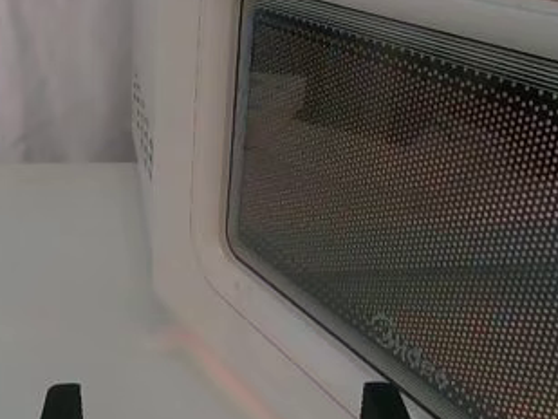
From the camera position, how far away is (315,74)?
260 mm

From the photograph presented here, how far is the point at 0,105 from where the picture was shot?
2.115 ft

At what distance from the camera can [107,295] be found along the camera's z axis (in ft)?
1.39

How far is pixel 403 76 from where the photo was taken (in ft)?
0.75

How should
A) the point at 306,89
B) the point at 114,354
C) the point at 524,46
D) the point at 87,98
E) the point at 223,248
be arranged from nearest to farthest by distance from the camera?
the point at 524,46
the point at 306,89
the point at 223,248
the point at 114,354
the point at 87,98

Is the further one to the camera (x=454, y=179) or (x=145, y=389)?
(x=145, y=389)

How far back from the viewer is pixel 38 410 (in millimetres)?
328

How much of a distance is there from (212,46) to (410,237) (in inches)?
4.91

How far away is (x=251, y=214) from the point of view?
0.31 metres

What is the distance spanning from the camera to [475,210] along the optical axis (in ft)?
0.71

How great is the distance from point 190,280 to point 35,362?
0.299 ft

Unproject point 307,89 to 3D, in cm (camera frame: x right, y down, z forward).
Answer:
(1.0, -4.4, 26.6)

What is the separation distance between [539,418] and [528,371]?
0.041 feet

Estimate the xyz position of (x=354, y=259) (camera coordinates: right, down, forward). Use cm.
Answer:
(2.6, 1.7, 26.2)

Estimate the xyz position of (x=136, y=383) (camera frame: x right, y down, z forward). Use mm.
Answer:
(-71, 86, 354)

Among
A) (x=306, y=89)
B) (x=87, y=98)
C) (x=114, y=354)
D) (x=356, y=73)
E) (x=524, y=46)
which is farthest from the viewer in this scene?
(x=87, y=98)

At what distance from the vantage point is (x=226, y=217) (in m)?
0.33

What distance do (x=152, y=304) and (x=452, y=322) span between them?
0.23 m

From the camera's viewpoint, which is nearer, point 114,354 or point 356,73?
point 356,73

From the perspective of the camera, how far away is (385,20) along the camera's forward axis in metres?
0.23

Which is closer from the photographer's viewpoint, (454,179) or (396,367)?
(454,179)

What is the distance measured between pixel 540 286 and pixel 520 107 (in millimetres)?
48

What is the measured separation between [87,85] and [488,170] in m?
0.52
